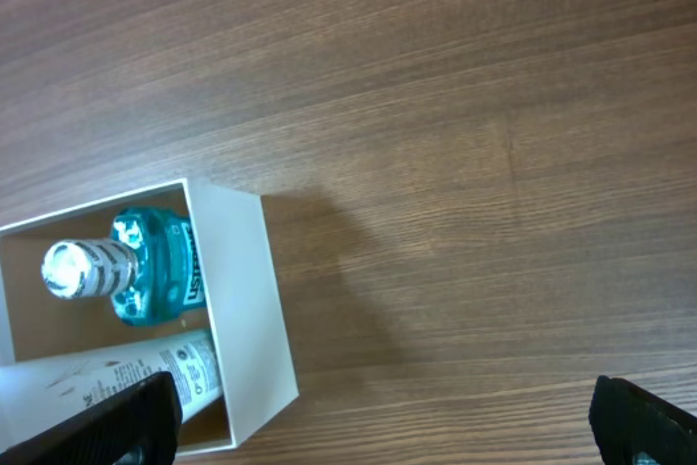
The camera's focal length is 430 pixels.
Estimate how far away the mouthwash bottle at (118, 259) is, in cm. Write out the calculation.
Real span ≈ 6.3 cm
Edges: (112, 224), (131, 325)
Span in the image = sqrt((131 - 112)^2 + (325 - 224)^2) = 103 px
Distance from the camera = focal length * real span / span in the image = 430 * 6.3 / 103 = 26.3 cm
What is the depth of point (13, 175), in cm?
44.8
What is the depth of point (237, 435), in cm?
28.6
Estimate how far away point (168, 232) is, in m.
0.279
